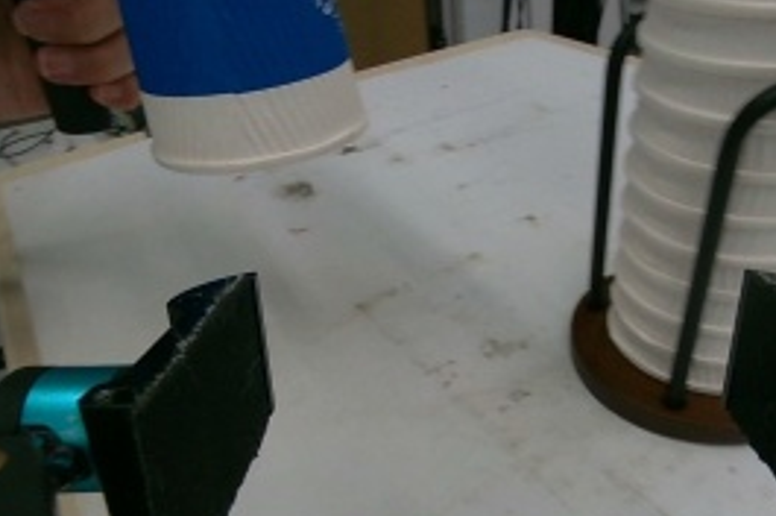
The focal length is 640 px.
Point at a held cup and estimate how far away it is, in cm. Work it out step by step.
Pixel: (235, 74)
Opposite edges: (142, 90), (346, 49)
Apparent size = √((346 − 142)² + (90 − 49)²) = 208 px
Real size ≈ 6.5 cm
Depth = focal length × real size ÷ apparent size = 640 × 6.5 ÷ 208 = 20.0 cm
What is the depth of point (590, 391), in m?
0.256
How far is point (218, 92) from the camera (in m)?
0.189
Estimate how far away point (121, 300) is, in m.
0.333
